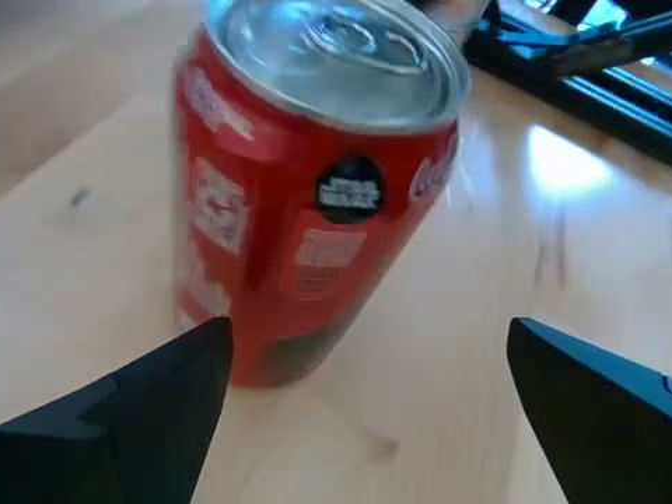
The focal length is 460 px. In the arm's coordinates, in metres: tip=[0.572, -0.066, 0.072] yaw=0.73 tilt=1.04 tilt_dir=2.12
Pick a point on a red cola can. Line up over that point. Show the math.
Red cola can: pixel (319, 84)
Where the gripper would land: (295, 427)
Gap right in the image ≈ -0.025 m (as if seen from straight overhead; perspective puts the point's pixel right of the landing spot)
Gap up in the image ≈ 0.025 m
Image right, in the arm's axes = (cos(yaw), sin(yaw)) = (cos(0.73), sin(0.73)) = (0.745, 0.667)
Image up, in the arm's axes = (-sin(yaw), cos(yaw)) = (-0.667, 0.745)
Move = gap right · image right + gap up · image up = -0.025 · (0.745, 0.667) + 0.025 · (-0.667, 0.745) = (-0.035, 0.002) m
Target = tip + move = (0.572, -0.066) + (-0.035, 0.002) = (0.537, -0.064) m
Length of the move = √((-0.035)² + 0.002²) = 0.035 m
Lined up before the move (within 0.02 m)? 0.035 ≥ 0.02, so no
